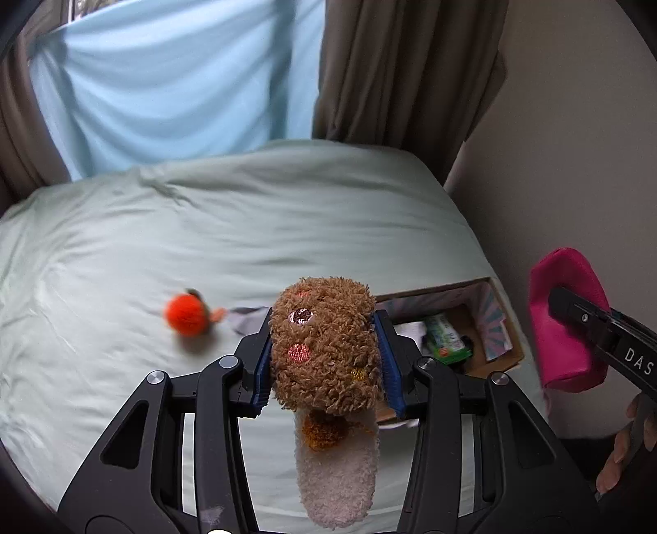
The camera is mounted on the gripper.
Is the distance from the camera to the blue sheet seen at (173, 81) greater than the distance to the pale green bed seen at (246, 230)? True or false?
True.
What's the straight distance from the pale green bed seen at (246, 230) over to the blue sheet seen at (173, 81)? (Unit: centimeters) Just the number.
67.3
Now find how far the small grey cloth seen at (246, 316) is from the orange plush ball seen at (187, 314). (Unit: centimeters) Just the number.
10.1
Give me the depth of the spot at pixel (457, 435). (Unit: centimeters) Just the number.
4.3
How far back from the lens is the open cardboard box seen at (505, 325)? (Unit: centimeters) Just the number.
34.9
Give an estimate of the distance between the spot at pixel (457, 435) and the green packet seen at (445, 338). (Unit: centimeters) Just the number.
38.3
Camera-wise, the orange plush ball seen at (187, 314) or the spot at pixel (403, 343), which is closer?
spot at pixel (403, 343)
